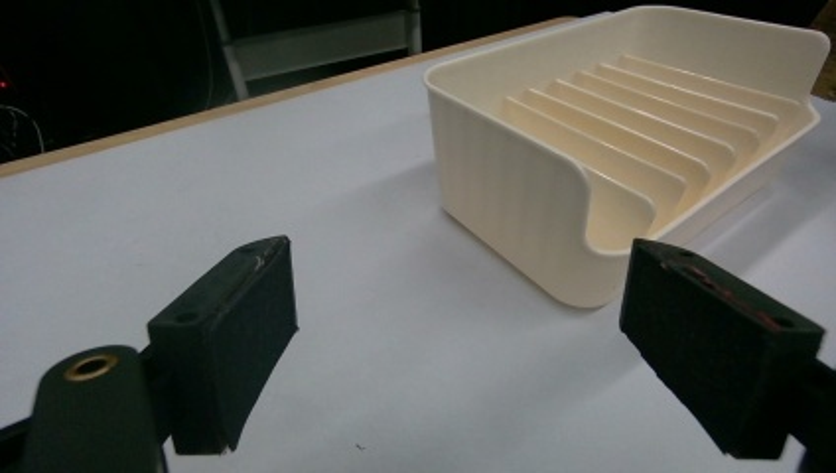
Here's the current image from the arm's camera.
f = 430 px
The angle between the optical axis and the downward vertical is 49°.
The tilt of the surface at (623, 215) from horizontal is 88°.
